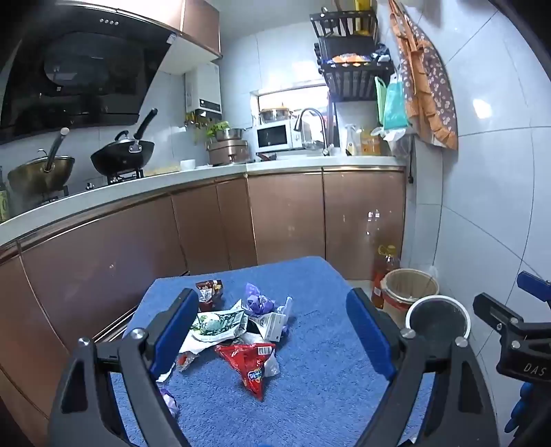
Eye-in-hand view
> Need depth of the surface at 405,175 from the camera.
Around 89.5 centimetres.
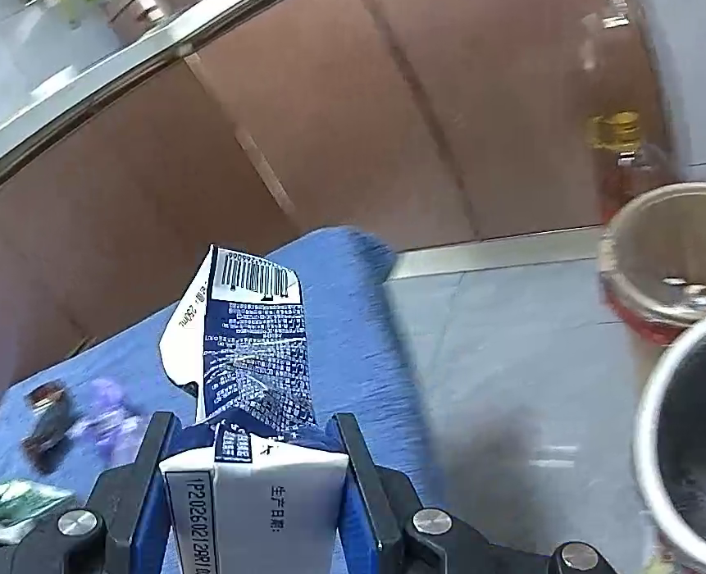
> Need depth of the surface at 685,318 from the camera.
Around 46.4 centimetres.
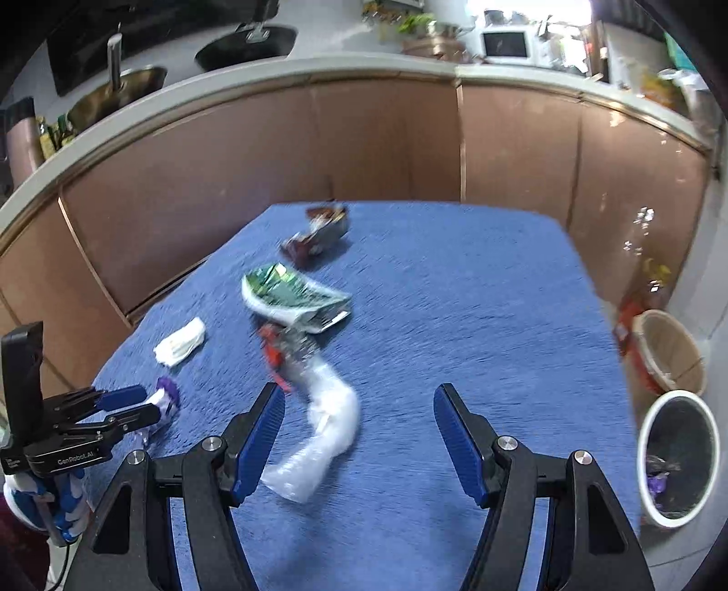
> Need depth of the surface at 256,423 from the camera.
Around 8.5 centimetres.
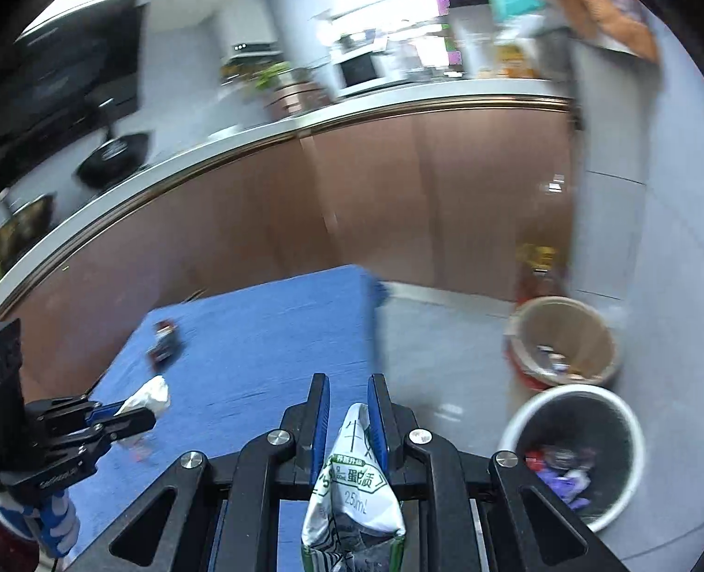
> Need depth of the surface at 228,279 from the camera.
Around 81.8 centimetres.
